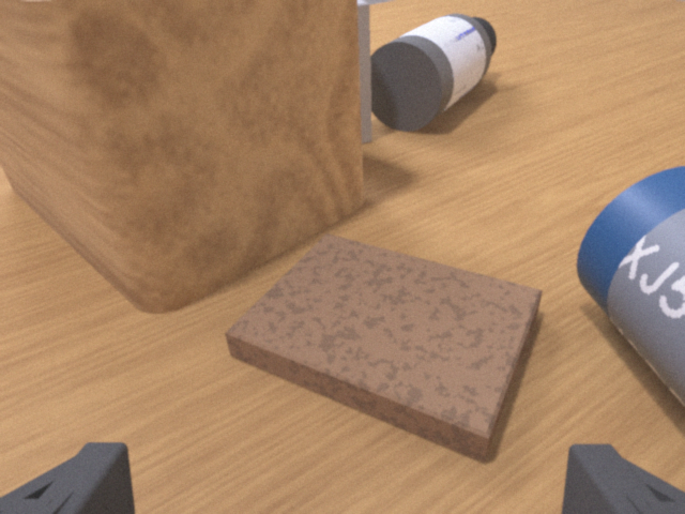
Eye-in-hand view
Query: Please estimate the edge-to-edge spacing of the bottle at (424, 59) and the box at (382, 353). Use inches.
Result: 4.5 inches
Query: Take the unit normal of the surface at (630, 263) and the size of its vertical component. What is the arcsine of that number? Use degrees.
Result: 22°
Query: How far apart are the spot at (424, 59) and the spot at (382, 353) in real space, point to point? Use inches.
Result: 6.6 inches
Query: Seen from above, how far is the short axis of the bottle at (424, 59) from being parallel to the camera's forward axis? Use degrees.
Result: 58°
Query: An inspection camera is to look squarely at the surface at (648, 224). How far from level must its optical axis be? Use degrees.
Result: 43°
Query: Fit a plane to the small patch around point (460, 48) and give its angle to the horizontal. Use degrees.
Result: 53°
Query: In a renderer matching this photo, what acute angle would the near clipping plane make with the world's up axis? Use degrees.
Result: 35°
